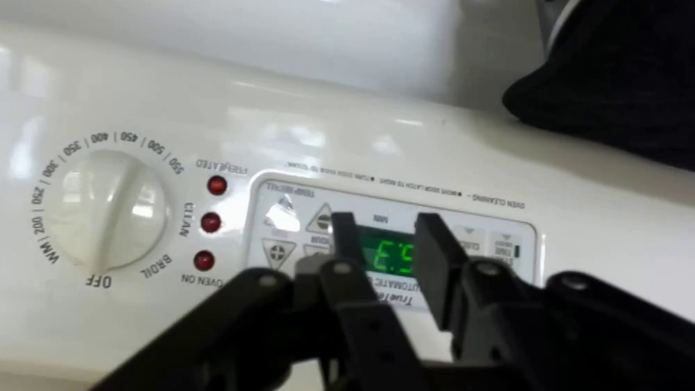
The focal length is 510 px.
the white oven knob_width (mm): 47
